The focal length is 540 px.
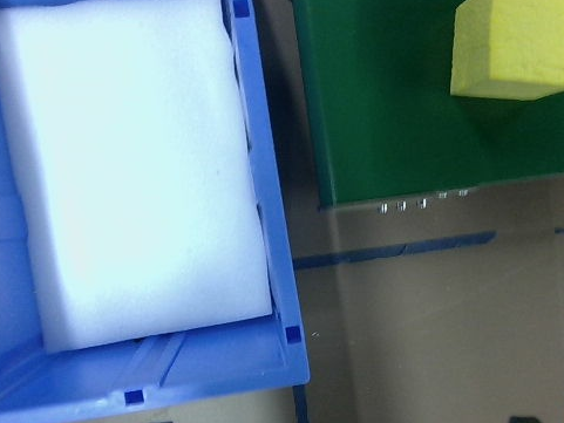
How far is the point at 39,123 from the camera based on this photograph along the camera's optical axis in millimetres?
400

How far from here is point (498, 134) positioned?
1.258 feet

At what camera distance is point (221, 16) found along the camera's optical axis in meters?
0.407

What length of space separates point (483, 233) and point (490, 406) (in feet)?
0.487

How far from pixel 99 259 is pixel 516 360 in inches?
13.80

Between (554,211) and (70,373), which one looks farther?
(554,211)

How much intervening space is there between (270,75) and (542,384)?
1.139 ft

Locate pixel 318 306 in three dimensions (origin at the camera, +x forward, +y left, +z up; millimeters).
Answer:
(444, -30, -78)

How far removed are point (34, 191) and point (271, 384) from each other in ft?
0.746

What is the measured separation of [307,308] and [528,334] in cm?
19.0

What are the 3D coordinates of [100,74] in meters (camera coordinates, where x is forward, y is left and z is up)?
(0.402, 0.132, 0.099)

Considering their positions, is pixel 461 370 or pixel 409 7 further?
pixel 461 370

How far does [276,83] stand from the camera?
17.22 inches

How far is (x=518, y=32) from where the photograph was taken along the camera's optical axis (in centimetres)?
33.0

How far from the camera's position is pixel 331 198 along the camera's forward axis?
0.383 meters

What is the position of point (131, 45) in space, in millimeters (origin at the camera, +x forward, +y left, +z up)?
(403, 109, 121)

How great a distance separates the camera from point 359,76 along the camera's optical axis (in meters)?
0.381

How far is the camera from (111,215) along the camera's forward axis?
0.403 meters

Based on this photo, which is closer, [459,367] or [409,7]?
[409,7]

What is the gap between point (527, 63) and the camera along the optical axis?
0.331 metres

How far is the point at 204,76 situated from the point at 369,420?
308 millimetres
